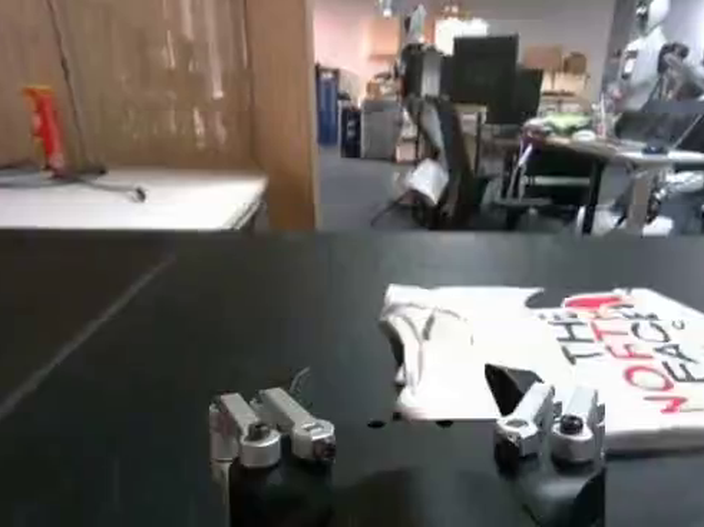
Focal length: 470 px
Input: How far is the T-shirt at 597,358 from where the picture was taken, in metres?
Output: Roughly 0.389 m from the viewpoint.
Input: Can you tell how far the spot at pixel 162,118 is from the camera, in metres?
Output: Approximately 1.433 m.
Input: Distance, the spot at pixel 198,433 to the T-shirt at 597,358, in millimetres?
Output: Looks like 324 mm.
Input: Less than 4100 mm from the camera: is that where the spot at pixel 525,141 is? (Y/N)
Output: Y
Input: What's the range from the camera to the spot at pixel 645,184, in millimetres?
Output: 1786 mm.
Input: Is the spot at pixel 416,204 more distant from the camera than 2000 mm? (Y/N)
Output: Y
